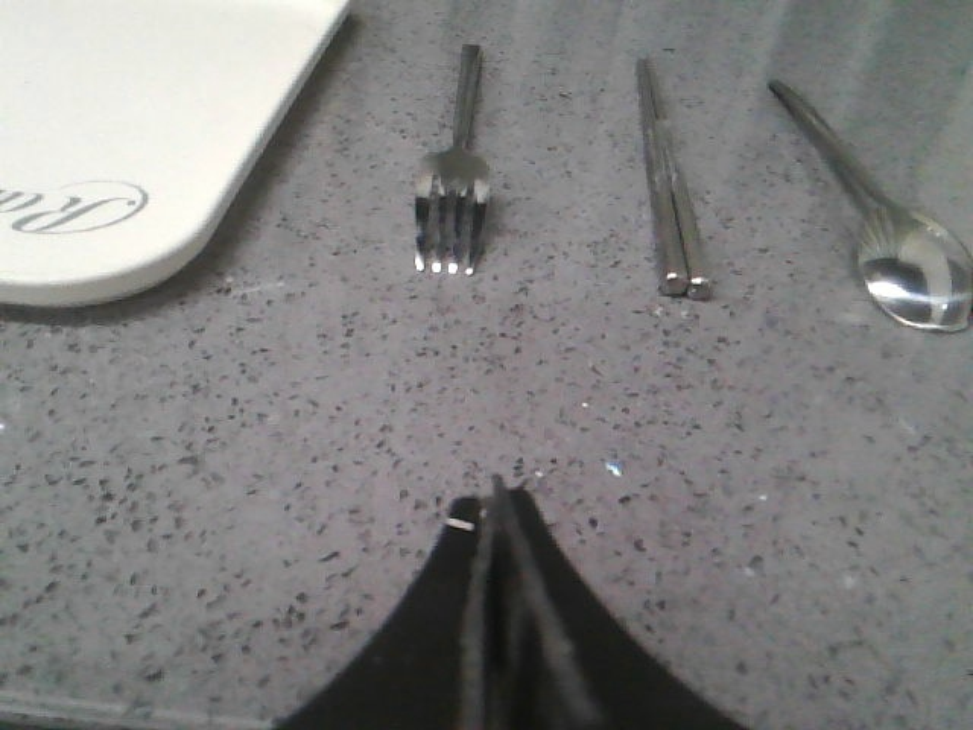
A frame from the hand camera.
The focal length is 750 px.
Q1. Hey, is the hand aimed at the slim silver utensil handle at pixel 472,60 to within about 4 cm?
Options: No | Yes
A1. No

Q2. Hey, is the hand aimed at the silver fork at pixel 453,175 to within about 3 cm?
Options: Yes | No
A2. No

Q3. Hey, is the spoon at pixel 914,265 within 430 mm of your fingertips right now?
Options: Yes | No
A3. Yes

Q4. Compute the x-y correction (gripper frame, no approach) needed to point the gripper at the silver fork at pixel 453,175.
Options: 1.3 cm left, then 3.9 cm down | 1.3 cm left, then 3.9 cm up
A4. 1.3 cm left, then 3.9 cm up

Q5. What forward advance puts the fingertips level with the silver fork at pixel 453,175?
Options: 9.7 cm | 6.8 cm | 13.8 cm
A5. 13.8 cm

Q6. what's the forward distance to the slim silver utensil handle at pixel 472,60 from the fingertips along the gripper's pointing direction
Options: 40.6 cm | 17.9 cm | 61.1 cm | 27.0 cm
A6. 27.0 cm

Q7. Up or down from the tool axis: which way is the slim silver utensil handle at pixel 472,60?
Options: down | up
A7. up

